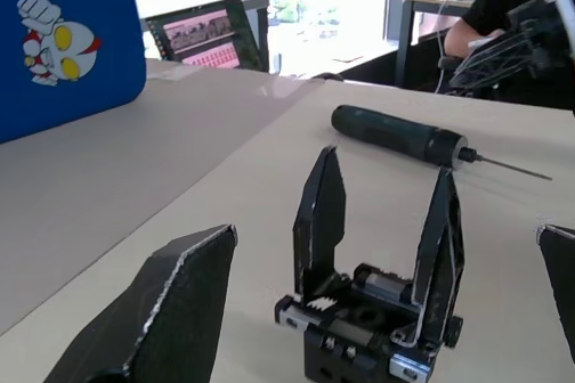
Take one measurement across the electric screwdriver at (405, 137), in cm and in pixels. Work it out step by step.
Real size ≈ 23.6 cm
Endpoints: (332, 118), (527, 169)
Size in the image = √((527 − 332)² + (169 − 118)²) = 202 px
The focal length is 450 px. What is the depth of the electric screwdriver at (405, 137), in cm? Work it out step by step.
Depth = focal length × real size / size in the image = 450 × 23.6 / 202 = 52.6 cm
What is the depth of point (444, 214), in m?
0.17
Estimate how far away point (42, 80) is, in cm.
50.9
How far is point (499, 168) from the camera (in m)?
0.49
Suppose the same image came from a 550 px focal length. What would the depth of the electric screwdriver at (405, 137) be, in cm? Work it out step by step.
Depth = focal length × real size / size in the image = 550 × 23.6 / 202 = 64.3 cm
